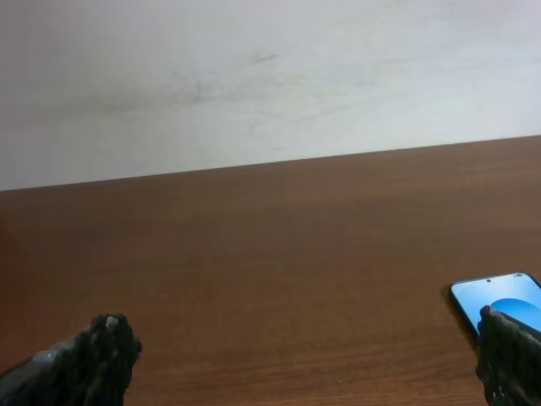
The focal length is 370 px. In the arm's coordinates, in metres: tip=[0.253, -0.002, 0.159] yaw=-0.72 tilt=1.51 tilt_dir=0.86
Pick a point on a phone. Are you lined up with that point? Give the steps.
Phone: pixel (510, 292)
Where the gripper would land if lowered vertically: below the picture
Error right in the picture ≈ 0.159 m
Error up in the picture ≈ 0.170 m
Picture right, in the arm's axes = (cos(yaw), sin(yaw)) = (cos(-0.72), sin(-0.72)) = (0.752, -0.659)
Picture up, in the arm's axes = (-sin(yaw), cos(yaw)) = (0.659, 0.752)
Move = error right × picture right + error up × picture up = 0.159 × (0.752, -0.659) + 0.170 × (0.659, 0.752) = (0.232, 0.023) m
New position = tip + move = (0.253, -0.002) + (0.232, 0.023) = (0.485, 0.021) m
Length of the move = √(0.232² + 0.023²) = 0.233 m
Lined up (within 0.02 m)? 0.233 ≥ 0.02, so no
